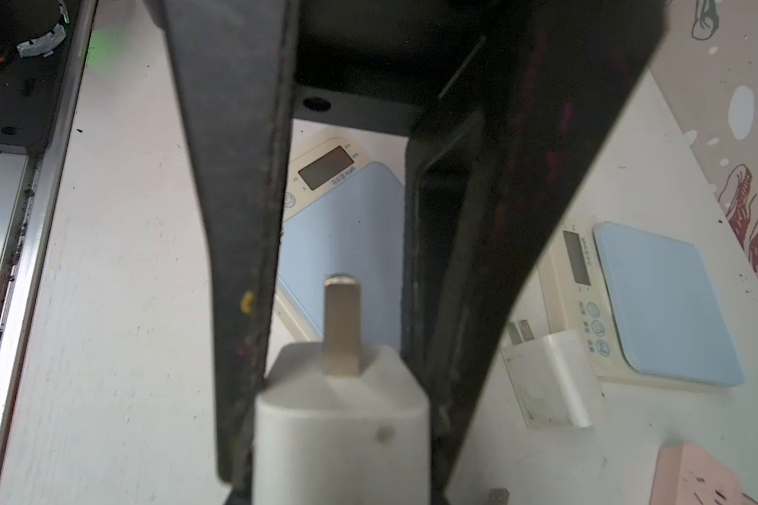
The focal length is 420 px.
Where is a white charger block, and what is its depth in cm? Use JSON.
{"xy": [549, 368], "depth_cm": 28.3}
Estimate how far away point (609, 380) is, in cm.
34.0
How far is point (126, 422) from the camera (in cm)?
23.4
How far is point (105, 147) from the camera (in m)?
0.297
